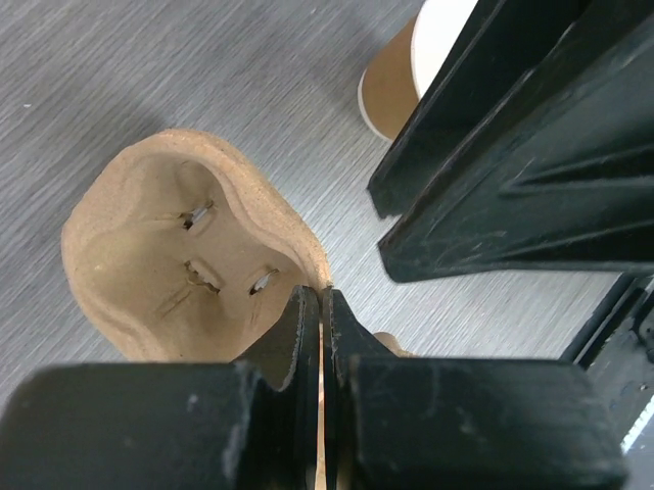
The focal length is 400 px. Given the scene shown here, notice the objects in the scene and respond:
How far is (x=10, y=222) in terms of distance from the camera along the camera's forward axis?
216mm

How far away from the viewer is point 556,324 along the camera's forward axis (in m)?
0.376

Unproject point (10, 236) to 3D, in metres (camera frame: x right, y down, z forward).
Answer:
(-0.174, -0.006, 0.217)

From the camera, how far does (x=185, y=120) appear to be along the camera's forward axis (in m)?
0.240

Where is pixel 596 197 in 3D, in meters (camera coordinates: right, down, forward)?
(0.059, -0.011, 0.087)

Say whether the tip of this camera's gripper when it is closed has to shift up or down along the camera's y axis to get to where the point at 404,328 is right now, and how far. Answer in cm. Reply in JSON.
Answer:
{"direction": "down", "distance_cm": 4.6}

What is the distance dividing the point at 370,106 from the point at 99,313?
7.64 inches

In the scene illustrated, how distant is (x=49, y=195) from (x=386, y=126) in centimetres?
20.1

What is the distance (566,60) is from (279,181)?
211mm

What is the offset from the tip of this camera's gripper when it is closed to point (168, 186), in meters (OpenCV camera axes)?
(-0.061, -0.043, 0.013)

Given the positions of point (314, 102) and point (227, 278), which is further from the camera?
point (314, 102)

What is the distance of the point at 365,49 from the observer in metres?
0.273

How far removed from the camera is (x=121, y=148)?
0.230 m

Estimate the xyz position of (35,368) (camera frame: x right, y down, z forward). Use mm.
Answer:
(-170, 70, 230)

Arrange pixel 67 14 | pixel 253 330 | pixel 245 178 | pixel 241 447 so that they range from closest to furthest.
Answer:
pixel 241 447 → pixel 245 178 → pixel 253 330 → pixel 67 14

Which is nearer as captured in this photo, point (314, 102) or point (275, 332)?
point (275, 332)

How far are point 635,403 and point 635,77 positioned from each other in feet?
1.637

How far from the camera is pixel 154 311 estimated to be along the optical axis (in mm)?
181

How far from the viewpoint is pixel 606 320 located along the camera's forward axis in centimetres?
41.2

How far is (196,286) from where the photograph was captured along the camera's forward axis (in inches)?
7.49

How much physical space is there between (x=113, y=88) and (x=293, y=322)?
0.197m

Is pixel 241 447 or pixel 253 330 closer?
pixel 241 447

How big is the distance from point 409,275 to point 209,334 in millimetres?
115

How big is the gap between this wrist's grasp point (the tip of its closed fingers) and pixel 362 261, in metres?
0.148

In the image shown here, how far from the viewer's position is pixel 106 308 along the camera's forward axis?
17.3 centimetres

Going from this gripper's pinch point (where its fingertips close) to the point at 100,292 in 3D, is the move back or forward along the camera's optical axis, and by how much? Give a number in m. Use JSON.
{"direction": "forward", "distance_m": 0.023}

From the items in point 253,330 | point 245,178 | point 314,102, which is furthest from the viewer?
point 314,102
